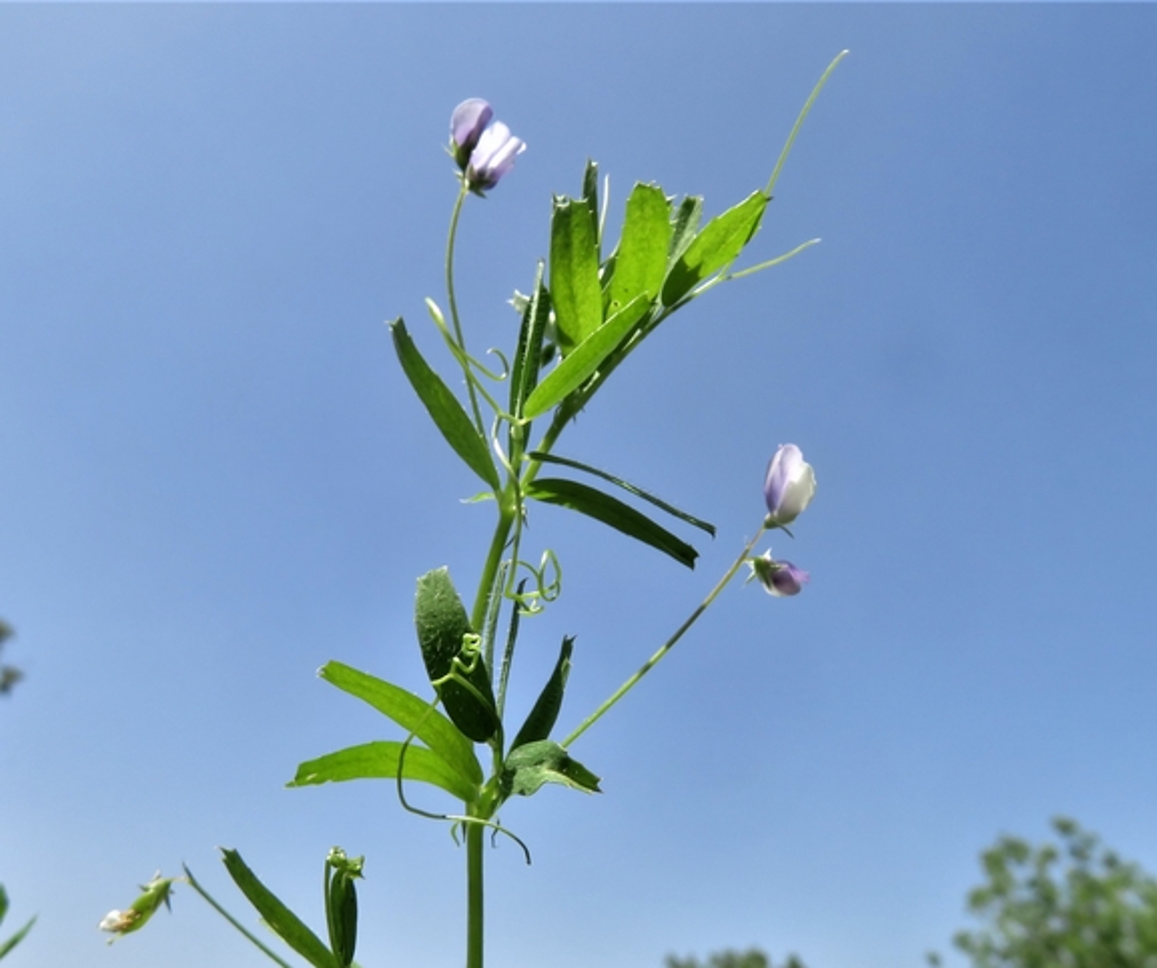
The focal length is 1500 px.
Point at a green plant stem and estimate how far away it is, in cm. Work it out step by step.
Position in the image: (454, 307)
Endpoints: (462, 183), (480, 433)
Size in the image = √((480 - 462)² + (433 - 183)²) = 251 px
Real size ≈ 2.6 cm
Distance = focal length × real size / size in the image = 1500 × 2.6 / 251 = 15.5 cm
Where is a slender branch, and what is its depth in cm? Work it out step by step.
Position in the image: (666, 644)
Endpoints: (564, 746), (766, 526)
Size in the image = √((766 - 564)² + (746 - 526)²) = 299 px
Real size ≈ 2.7 cm
Distance = focal length × real size / size in the image = 1500 × 2.7 / 299 = 13.5 cm
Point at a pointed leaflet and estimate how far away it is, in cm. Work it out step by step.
Position in the image: (386, 768)
Endpoints: (301, 764), (480, 784)
Size in the image = √((480 - 301)² + (784 - 764)²) = 180 px
Real size ≈ 1.6 cm
Distance = focal length × real size / size in the image = 1500 × 1.6 / 180 = 13.3 cm
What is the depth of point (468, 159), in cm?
16.0
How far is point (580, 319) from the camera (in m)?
0.15
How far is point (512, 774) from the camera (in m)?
0.13
